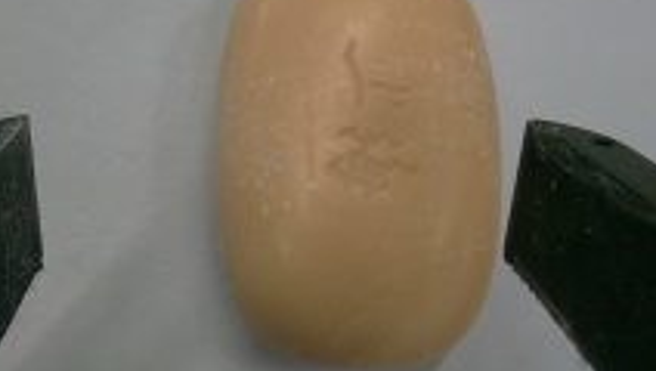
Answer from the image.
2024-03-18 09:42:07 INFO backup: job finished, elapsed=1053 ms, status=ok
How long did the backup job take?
1053 ms
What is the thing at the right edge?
It is one of the gripper's dark fingers.
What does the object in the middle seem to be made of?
It seems to be made of solid soap.
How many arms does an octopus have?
An octopus has eight arms.
Are the camera and the soap bar at (357,156) more than 9.8 centimetres apart?
yes
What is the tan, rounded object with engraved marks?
It looks like a bar of soap.
Estimate the camera's range to the surface at (227,227). Spell it out.
thirteen centimetres
In the actual world, the soap bar at (357,156) is how far from the surface at (499,357)? Spell it out.
six centimetres
